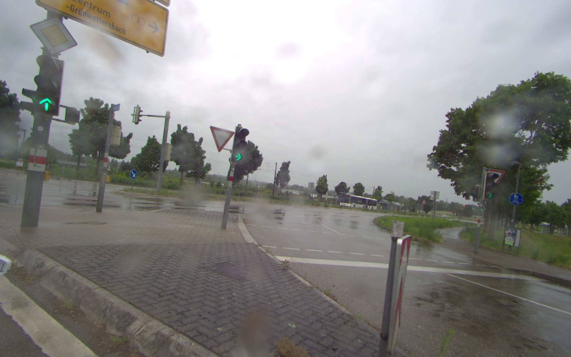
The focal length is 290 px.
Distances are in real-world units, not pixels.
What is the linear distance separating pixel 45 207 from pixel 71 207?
0.72 m

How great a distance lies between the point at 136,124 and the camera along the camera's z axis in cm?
2363

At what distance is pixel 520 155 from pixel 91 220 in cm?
2019

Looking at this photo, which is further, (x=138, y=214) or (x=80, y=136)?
(x=80, y=136)

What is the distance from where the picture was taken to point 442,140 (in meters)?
19.1

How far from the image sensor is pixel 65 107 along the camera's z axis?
6.56 m

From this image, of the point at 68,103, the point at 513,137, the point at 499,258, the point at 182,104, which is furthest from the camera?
the point at 513,137

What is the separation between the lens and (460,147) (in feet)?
62.0

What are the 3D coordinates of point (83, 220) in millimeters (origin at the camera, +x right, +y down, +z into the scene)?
(-5432, 867, 7841)

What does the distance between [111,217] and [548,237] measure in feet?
335

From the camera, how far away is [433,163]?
66.2 feet

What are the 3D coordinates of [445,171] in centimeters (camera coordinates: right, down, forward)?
(1052, -94, 1943)

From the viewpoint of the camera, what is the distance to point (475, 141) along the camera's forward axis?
1636 cm

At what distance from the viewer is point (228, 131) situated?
9540 mm

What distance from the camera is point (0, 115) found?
112ft

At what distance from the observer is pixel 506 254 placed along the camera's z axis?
544 inches

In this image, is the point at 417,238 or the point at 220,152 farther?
the point at 417,238

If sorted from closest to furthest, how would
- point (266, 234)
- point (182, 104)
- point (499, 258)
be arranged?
point (182, 104) < point (266, 234) < point (499, 258)

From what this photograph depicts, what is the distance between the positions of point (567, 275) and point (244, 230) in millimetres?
10689

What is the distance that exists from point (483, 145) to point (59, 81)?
60.9 ft

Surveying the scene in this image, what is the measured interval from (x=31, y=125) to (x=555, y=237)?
108158 millimetres

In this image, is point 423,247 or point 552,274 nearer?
point 552,274

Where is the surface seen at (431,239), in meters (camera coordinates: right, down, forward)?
(7.51, 2.63, 15.23)
